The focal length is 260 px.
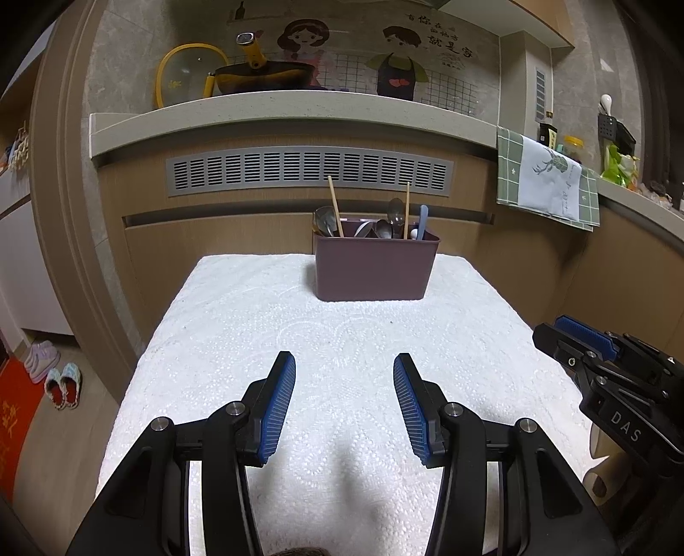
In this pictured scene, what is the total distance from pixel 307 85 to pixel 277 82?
12.3 centimetres

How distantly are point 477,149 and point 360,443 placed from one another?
1.939 feet

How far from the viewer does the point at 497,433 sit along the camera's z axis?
0.07 m

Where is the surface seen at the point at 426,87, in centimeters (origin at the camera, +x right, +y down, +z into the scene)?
(35.2, -84.5, 81.9)

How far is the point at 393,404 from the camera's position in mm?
249

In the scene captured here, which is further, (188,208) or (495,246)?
(495,246)

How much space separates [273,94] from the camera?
349 millimetres

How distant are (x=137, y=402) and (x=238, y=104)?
46.9cm

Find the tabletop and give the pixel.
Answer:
(265,325)

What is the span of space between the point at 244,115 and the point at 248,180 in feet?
0.42

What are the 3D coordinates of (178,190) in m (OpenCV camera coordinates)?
(-0.326, -0.197, 0.423)

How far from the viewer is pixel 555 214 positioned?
1.748 ft

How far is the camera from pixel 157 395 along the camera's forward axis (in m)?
0.22

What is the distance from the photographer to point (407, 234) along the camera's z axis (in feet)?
1.41

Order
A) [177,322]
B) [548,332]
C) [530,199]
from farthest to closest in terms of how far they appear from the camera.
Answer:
[530,199]
[177,322]
[548,332]

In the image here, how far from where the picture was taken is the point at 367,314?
0.38 m

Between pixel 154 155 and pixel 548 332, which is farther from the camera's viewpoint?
pixel 154 155

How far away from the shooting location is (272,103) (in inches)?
14.10
